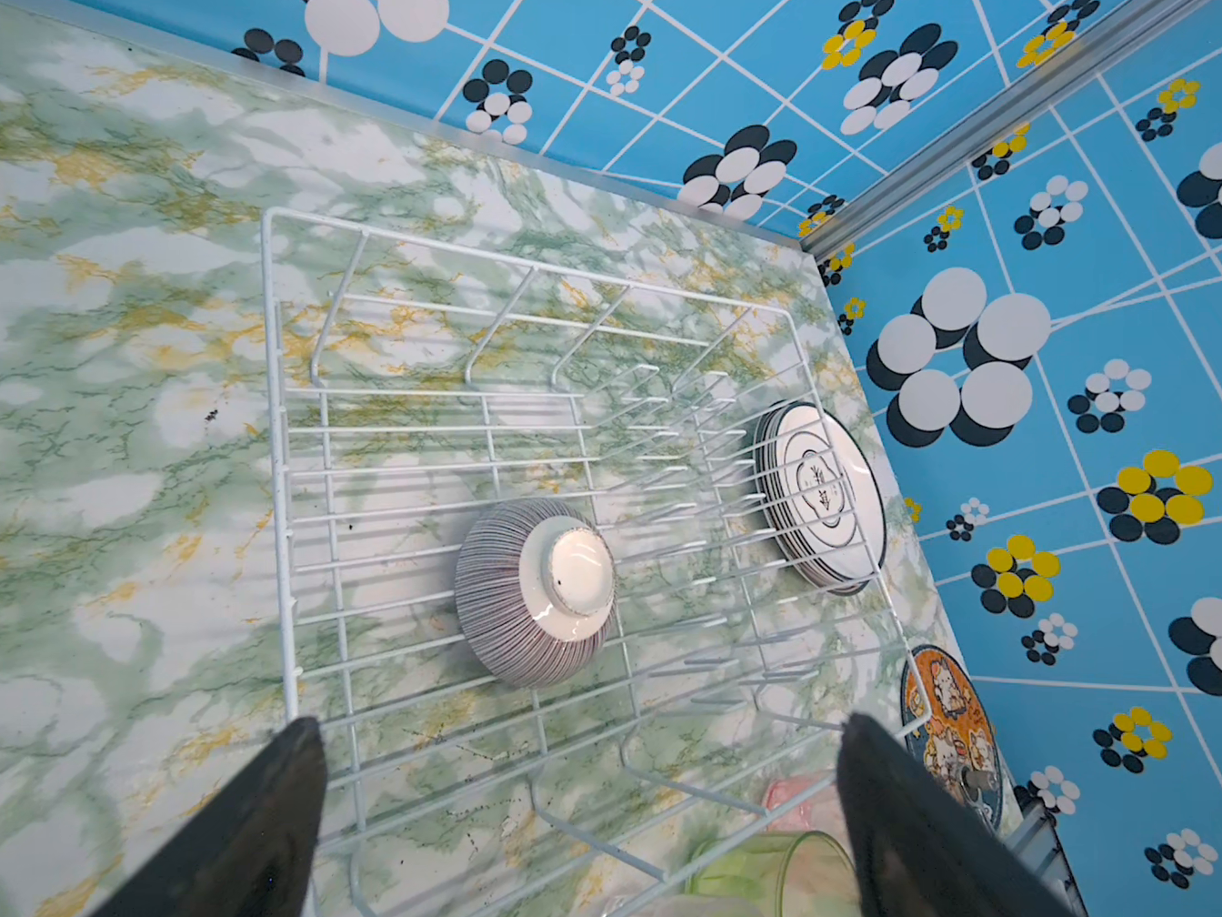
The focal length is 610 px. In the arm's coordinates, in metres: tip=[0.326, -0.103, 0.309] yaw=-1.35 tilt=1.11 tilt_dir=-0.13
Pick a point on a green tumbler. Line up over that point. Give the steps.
Green tumbler: at (784, 883)
Spot straight below the gripper: (230, 778)
Gap right in the image: about 0.295 m
Gap up in the image: about -0.054 m
Image right, in the arm's axes = (cos(yaw), sin(yaw)) = (cos(-1.35), sin(-1.35)) = (0.219, -0.976)
Image up, in the arm's axes = (-sin(yaw), cos(yaw)) = (0.976, 0.219)
Move = gap right * image right + gap up * image up = 0.295 * (0.219, -0.976) + (-0.054) * (0.976, 0.219) = (0.012, -0.300) m
New position = tip + move = (0.326, -0.103) + (0.012, -0.300) = (0.338, -0.403) m
Length of the move = sqrt(0.012^2 + (-0.300)^2) = 0.300 m
Already lined up (within 0.02 m)? 0.300 >= 0.02, so no
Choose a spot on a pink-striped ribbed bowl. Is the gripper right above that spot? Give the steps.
Pink-striped ribbed bowl: at (534, 588)
Spot straight below the gripper: (230, 778)
Gap right in the image: about 0.125 m
Gap up in the image: about 0.087 m
Image right, in the arm's axes = (cos(yaw), sin(yaw)) = (cos(-1.35), sin(-1.35)) = (0.219, -0.976)
Image up, in the arm's axes = (-sin(yaw), cos(yaw)) = (0.976, 0.219)
Move = gap right * image right + gap up * image up = 0.125 * (0.219, -0.976) + 0.087 * (0.976, 0.219) = (0.112, -0.103) m
New position = tip + move = (0.326, -0.103) + (0.112, -0.103) = (0.438, -0.206) m
Length of the move = sqrt(0.112^2 + (-0.103)^2) = 0.152 m
Lined up (within 0.02 m)? 0.152 >= 0.02, so no
